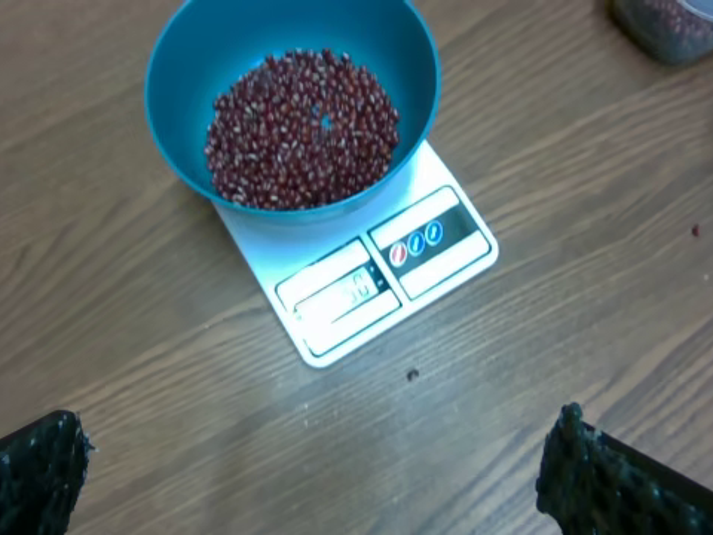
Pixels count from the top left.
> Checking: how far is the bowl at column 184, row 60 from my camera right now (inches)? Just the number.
11.5
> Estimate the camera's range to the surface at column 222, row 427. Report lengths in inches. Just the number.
12.3
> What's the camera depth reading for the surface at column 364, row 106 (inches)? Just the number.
12.7
